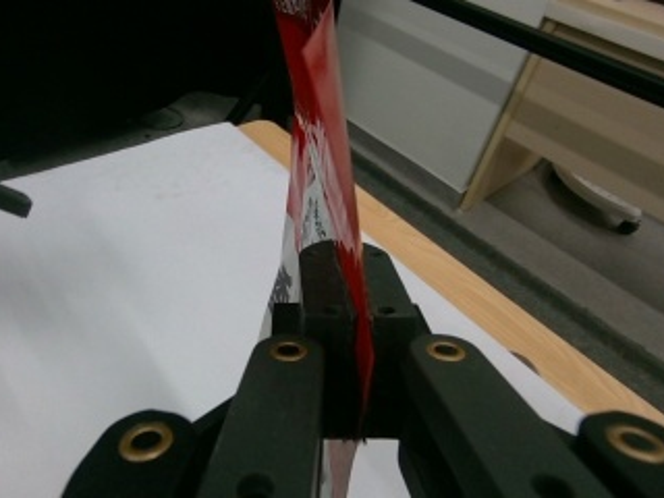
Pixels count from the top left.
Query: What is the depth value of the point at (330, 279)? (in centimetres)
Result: 9.1
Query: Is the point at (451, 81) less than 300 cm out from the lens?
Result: Yes.
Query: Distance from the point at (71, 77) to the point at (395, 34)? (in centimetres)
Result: 104.3
